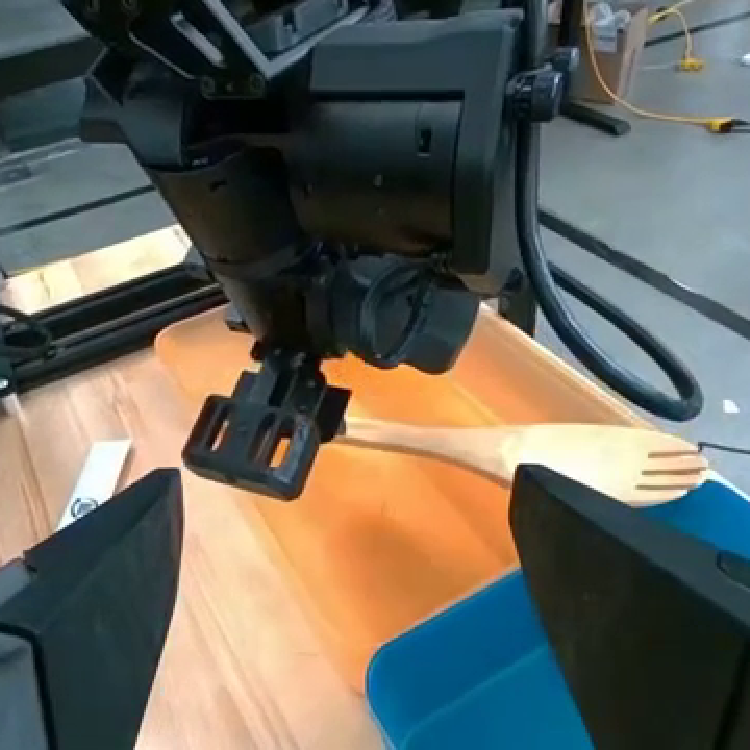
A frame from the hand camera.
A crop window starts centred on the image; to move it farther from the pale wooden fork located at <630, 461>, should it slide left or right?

Left.

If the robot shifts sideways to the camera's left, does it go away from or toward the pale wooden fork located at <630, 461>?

Away from.

